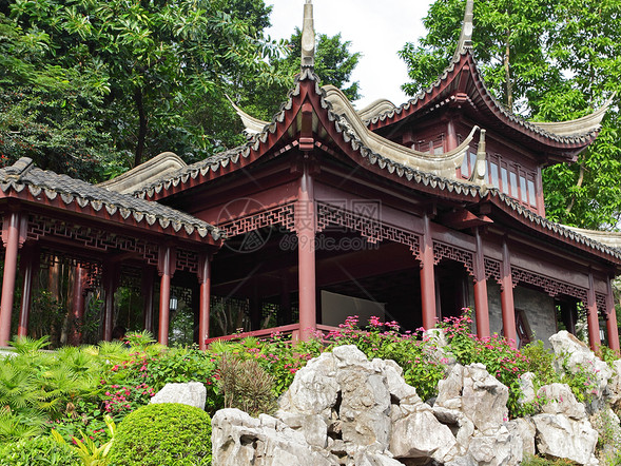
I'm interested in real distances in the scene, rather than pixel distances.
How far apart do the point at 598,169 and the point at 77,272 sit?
16.4m

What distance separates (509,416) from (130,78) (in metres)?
13.5

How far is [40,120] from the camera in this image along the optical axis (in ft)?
53.9

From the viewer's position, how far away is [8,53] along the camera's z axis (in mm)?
16926

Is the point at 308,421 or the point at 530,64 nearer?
the point at 308,421

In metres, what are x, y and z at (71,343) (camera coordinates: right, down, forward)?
(-3.78, 1.74, 11.20)

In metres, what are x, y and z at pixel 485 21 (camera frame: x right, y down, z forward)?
(5.90, -7.14, 24.06)

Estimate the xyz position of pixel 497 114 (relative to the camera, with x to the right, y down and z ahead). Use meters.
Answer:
(3.99, -2.54, 15.25)

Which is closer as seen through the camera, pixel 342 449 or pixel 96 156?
pixel 342 449

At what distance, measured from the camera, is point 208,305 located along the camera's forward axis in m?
10.9

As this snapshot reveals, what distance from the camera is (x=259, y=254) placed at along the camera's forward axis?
13811 mm

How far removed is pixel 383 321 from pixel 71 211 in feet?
29.3

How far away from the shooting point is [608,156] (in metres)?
22.1

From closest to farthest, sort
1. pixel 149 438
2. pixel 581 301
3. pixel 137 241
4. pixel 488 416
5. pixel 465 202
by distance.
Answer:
pixel 149 438 → pixel 488 416 → pixel 137 241 → pixel 465 202 → pixel 581 301

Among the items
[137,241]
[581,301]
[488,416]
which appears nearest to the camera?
[488,416]

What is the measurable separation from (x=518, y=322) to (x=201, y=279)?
8.30m

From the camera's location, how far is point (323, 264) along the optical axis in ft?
47.1

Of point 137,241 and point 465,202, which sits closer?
point 137,241

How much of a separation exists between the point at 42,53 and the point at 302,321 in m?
11.1

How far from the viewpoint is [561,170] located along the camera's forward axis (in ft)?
73.9

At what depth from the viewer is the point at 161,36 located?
1886 centimetres

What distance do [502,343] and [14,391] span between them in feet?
20.9

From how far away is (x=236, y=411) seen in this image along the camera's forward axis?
619 cm
